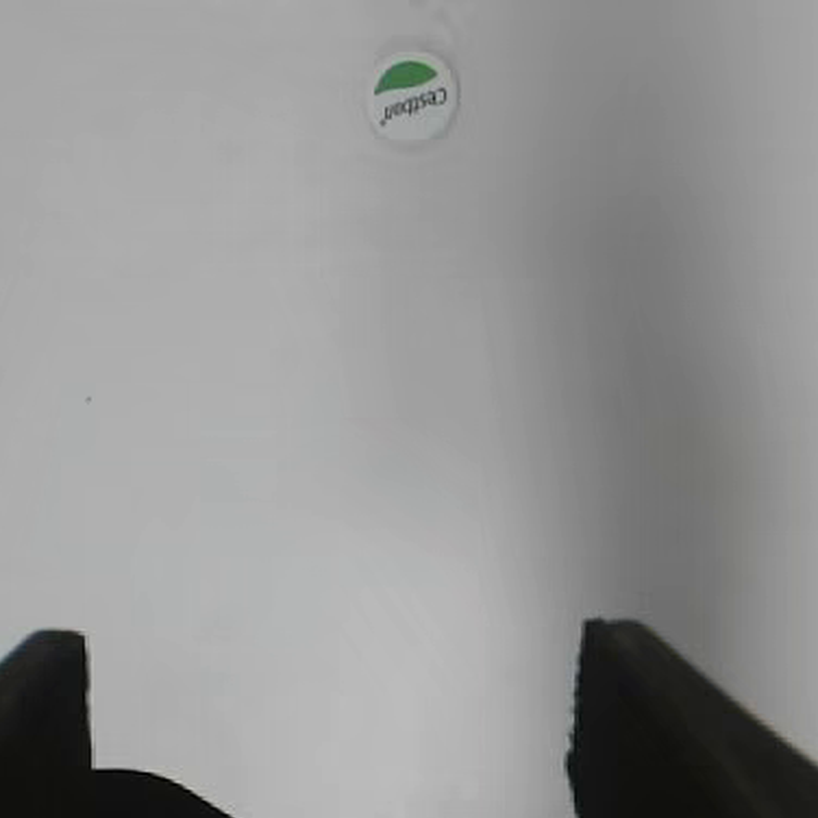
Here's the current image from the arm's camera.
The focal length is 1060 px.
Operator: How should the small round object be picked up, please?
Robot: Gently pinch it by its edges.
Operator: I need the width of the cap located at <414, 98>. (Unit: cm) A rough figure will do.
Robot: 3 cm wide.
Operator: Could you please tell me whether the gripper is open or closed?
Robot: The gripper is open.
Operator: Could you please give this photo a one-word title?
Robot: Cap
